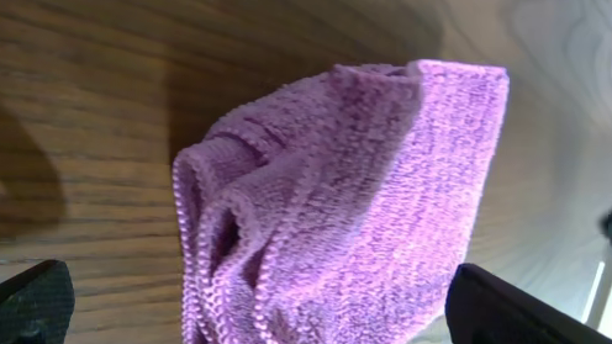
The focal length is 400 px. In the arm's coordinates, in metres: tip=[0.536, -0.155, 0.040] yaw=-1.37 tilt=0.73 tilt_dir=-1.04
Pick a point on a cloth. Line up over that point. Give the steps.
Cloth: pixel (352, 228)
Going straight down, the gripper lands at: (227, 265)
Offset right in the image ~ 0.036 m
Offset up in the image ~ 0.004 m
Image right, in the arm's axes = (cos(yaw), sin(yaw)) = (cos(-1.37), sin(-1.37)) = (0.199, -0.980)
Image up, in the arm's axes = (-sin(yaw), cos(yaw)) = (0.980, 0.199)
Move = offset right * image right + offset up * image up = 0.036 * (0.199, -0.980) + 0.004 * (0.980, 0.199) = (0.011, -0.034) m
Goal = tip + move = (0.536, -0.155) + (0.011, -0.034) = (0.547, -0.189) m
Distance to move = sqrt(0.011**2 + (-0.034)**2) = 0.036 m
Lined up before moving (within 0.02 m)? 0.036 >= 0.02, so no
